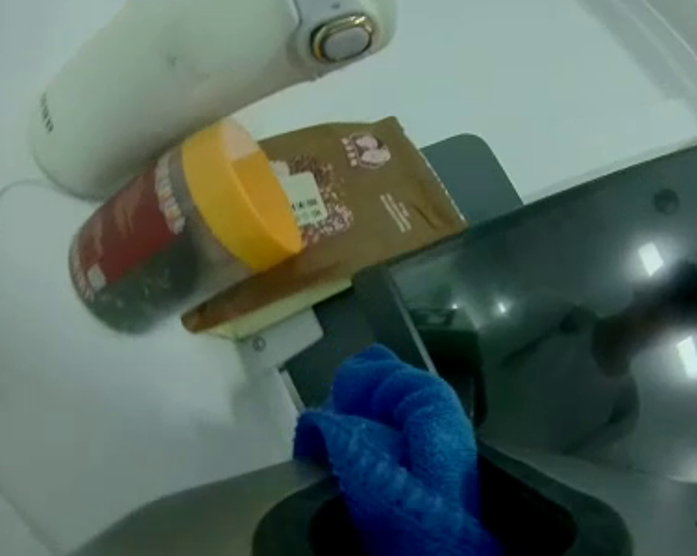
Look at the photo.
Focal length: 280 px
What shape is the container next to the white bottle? A cylinder
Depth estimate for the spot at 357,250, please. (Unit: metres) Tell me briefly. Estimated at 0.181 metres.
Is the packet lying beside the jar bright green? No, the packet beside the jar is brown.
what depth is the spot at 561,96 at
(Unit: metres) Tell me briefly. About 0.313 metres from the camera.
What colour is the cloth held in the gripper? The cloth in the gripper is blue.
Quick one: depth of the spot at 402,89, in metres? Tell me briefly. Roughly 0.365 metres.
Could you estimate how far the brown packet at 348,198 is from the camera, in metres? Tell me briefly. 0.195 metres, roughly.
